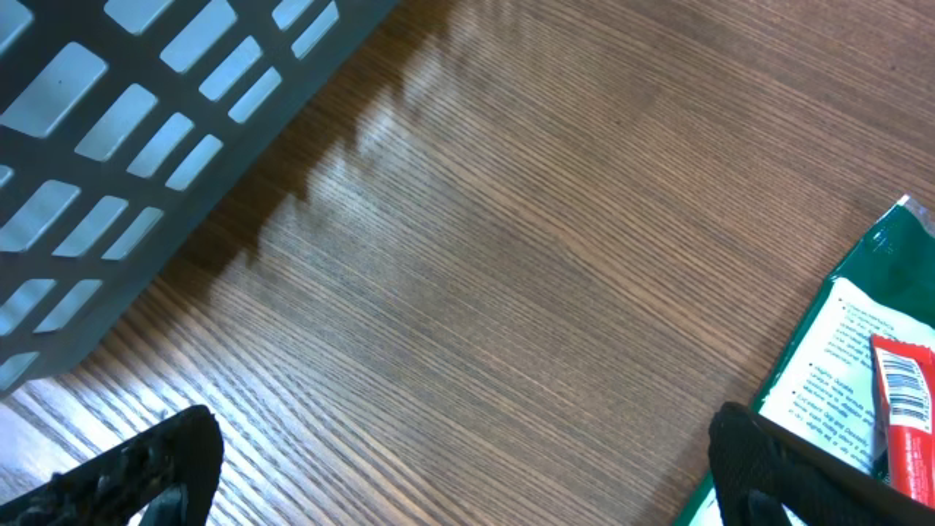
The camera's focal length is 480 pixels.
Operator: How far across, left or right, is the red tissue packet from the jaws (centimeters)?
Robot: 18.6 cm to the right
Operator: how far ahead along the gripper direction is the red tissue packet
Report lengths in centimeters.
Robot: About 9.2 cm
